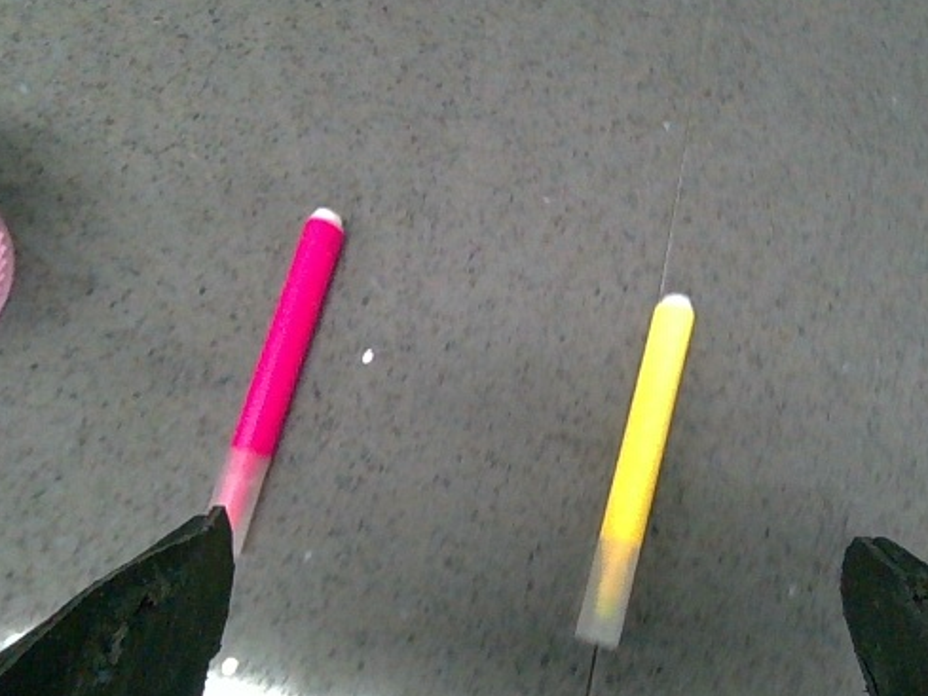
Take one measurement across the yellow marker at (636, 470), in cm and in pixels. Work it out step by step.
Actual span ≈ 13.2 cm
Edge pixels: (595, 642), (680, 294)
Span in the image = √((680 − 595)² + (642 − 294)²) = 358 px
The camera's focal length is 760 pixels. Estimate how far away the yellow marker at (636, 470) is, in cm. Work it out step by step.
Depth = focal length × actual span ÷ span in the image = 760 × 13.2 ÷ 358 = 28.0 cm
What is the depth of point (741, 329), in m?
0.30
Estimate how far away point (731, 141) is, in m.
0.32
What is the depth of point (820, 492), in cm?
28.4
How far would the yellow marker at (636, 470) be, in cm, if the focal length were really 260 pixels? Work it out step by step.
Depth = focal length × actual span ÷ span in the image = 260 × 13.2 ÷ 358 = 9.6 cm
